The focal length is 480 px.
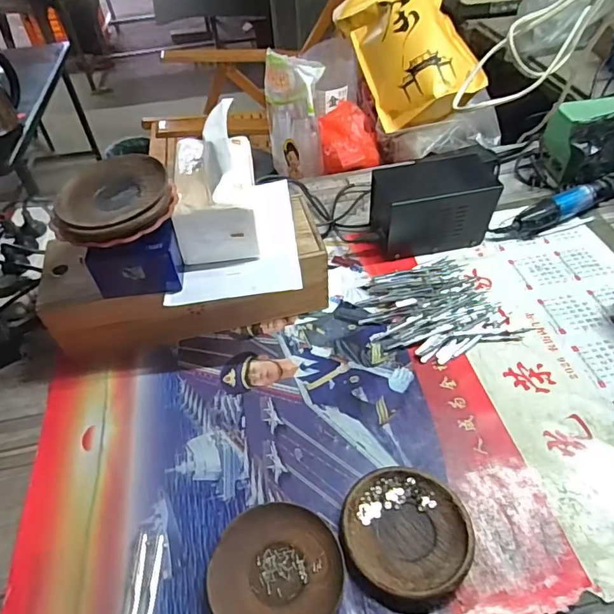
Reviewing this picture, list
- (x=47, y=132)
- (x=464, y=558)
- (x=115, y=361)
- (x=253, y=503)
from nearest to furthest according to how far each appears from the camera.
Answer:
(x=464, y=558) < (x=253, y=503) < (x=115, y=361) < (x=47, y=132)

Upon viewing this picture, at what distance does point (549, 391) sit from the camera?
543 millimetres

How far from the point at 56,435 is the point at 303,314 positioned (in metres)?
0.322

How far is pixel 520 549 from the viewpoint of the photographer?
43.1 centimetres

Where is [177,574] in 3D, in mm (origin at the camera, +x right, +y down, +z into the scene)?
(-116, 241, 434)

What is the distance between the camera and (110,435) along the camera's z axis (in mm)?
536

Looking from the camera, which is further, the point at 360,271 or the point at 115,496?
the point at 360,271

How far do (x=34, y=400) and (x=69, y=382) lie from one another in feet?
0.137

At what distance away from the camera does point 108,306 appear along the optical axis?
555 millimetres

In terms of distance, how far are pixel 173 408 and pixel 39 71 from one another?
1.418 meters

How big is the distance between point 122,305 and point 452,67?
0.680 metres

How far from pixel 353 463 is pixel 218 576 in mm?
164

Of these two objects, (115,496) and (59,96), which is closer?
(115,496)

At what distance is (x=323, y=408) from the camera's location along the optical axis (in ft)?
1.792

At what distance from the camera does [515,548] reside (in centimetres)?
43.1

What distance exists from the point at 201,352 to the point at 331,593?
0.314 meters

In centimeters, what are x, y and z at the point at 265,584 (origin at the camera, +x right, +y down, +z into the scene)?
(-3.6, 24.1, 42.0)

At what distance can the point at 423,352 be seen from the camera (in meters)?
0.581

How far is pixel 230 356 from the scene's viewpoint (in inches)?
23.85

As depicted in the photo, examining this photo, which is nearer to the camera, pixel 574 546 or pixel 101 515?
pixel 574 546

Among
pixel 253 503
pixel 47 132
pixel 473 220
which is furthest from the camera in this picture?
pixel 47 132

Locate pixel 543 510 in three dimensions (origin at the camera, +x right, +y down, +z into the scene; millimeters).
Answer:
(222, 191, 452)

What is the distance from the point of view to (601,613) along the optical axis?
0.393 metres
